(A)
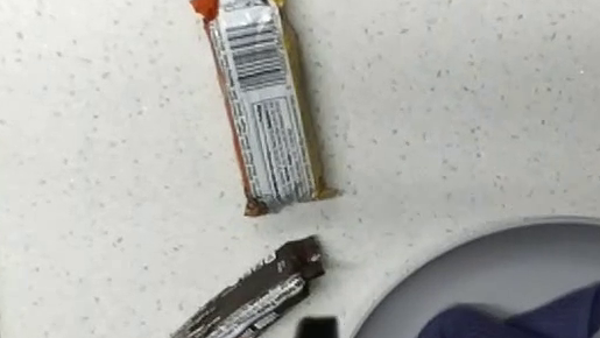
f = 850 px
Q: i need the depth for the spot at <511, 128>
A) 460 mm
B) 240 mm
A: A)
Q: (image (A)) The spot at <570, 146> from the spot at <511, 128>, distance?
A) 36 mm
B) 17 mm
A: A)
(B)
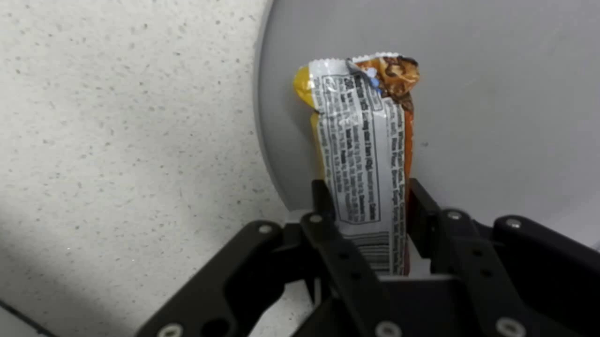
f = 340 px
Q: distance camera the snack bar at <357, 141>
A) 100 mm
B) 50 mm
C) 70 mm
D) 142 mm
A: D)
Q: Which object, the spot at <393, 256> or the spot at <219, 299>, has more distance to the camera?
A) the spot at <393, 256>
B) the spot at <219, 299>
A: A)
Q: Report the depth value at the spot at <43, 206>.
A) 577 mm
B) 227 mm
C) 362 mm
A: B)
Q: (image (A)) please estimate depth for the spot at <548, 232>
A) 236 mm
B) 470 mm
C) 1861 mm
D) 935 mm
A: B)
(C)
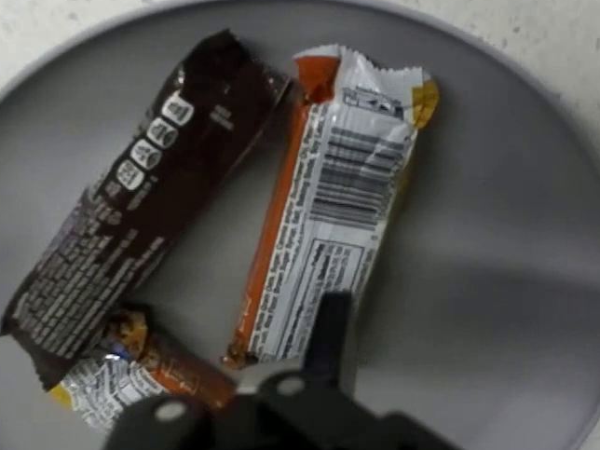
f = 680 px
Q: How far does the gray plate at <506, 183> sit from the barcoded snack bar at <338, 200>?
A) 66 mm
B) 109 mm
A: A)
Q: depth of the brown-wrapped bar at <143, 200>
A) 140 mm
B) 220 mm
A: B)
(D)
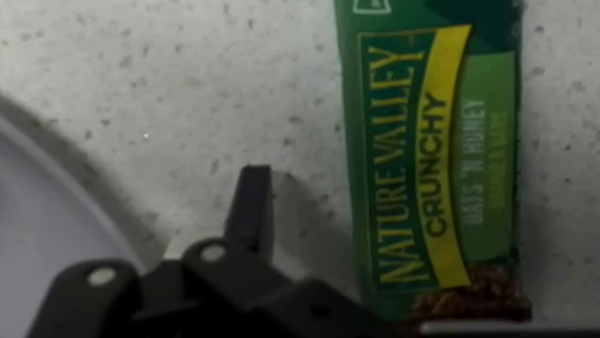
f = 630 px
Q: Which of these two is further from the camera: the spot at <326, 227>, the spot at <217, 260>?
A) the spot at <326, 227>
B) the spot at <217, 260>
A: A)
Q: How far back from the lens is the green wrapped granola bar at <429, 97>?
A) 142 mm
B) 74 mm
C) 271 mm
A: A)
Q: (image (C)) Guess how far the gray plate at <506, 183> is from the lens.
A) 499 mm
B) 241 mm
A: B)
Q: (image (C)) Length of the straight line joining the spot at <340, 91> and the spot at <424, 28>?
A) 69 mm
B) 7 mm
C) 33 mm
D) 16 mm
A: C)
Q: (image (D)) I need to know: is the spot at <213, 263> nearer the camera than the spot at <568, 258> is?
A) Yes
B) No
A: A)
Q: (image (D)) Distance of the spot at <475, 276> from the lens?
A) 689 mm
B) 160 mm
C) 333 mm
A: B)
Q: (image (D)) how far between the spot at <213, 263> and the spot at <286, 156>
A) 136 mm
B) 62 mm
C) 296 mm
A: B)
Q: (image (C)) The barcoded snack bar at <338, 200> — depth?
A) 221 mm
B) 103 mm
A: A)
